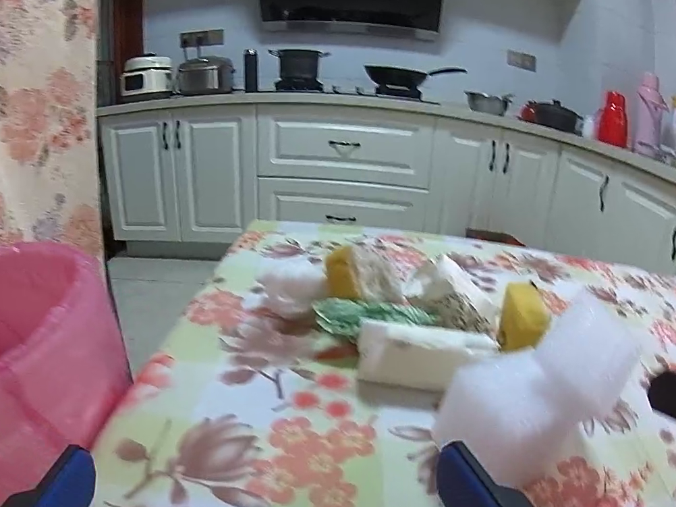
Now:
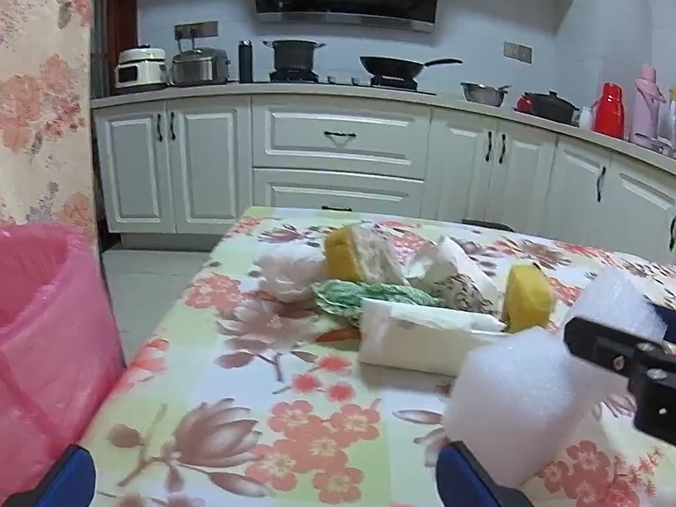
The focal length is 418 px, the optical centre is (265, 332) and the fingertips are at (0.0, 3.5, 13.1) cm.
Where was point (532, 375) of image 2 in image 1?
[520, 393]
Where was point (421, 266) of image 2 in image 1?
[419, 284]
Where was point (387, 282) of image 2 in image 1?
[386, 301]
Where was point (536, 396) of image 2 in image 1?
[523, 418]
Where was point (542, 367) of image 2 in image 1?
[530, 386]
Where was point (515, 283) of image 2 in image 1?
[510, 302]
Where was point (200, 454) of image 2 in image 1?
[203, 468]
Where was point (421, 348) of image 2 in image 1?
[417, 367]
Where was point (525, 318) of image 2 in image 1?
[520, 337]
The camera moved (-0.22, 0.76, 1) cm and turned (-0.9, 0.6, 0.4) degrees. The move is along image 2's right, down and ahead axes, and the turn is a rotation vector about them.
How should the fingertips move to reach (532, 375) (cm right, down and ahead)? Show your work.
Same point in image 1: (520, 393)
Lens distortion: too large to triangulate
Depth by eye ≈ 15.7 cm
Right of the camera ≈ 11.8 cm
Down from the camera ≈ 1.9 cm
From the fingertips = (right, down, depth) - fingertips = (11.8, 1.9, 15.7) - (0.0, 3.5, 13.1) = (11.8, -1.6, 2.6) cm
Between the fingers? no
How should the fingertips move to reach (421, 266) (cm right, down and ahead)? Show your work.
Same point in image 1: (419, 284)
Lens distortion: too large to triangulate
Depth by eye ≈ 32.0 cm
Right of the camera ≈ 12.7 cm
Down from the camera ≈ -5.4 cm
From the fingertips = (right, down, depth) - fingertips = (12.7, -5.4, 32.0) - (0.0, 3.5, 13.1) = (12.7, -8.9, 18.9) cm
Between the fingers? no
